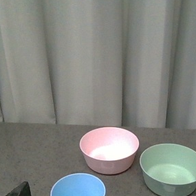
How far is the spot at pixel (107, 177) from where the picture was taken?
Options: 0.273 m | 0.521 m | 0.143 m | 0.075 m
Answer:
0.521 m
From the camera's point of view, is the spot at pixel (41, 117) more than 0.9 m away?
Options: No | Yes
Answer:
No
Looking at this photo, what's the depth of the spot at pixel (180, 44)?
Options: 0.642 m | 1.303 m
Answer:
0.642 m
Is the spot at pixel (58, 103) farther from the camera than the spot at pixel (116, 142), or is it the other way around?
Options: the spot at pixel (58, 103) | the spot at pixel (116, 142)
Answer:
the spot at pixel (58, 103)
